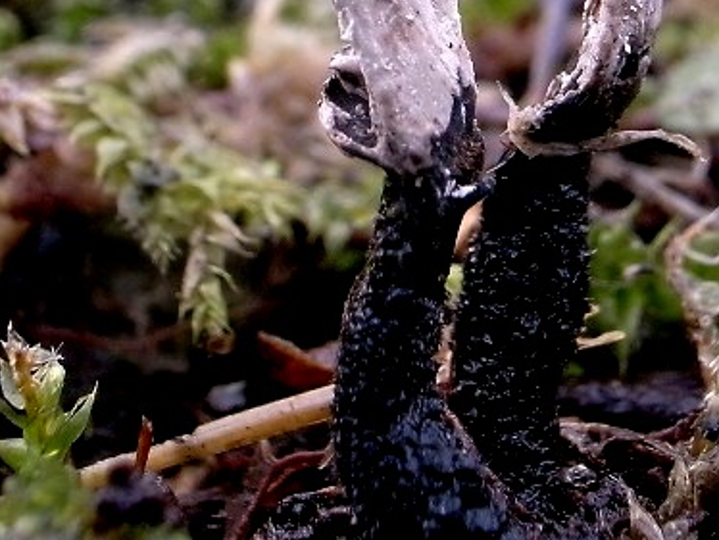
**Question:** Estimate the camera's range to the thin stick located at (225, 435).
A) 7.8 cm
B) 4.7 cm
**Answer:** A

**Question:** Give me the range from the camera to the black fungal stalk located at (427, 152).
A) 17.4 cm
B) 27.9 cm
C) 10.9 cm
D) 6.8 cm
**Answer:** D

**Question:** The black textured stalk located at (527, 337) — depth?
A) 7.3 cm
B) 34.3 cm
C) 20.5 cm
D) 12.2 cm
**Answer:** A

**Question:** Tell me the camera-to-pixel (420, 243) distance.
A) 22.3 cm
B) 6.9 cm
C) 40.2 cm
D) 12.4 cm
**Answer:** B

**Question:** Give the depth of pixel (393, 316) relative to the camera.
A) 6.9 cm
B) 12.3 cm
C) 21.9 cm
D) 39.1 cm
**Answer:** A

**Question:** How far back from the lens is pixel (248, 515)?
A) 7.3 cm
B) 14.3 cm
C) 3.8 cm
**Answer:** A

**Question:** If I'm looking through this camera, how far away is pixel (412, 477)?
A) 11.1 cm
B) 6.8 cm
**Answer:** B

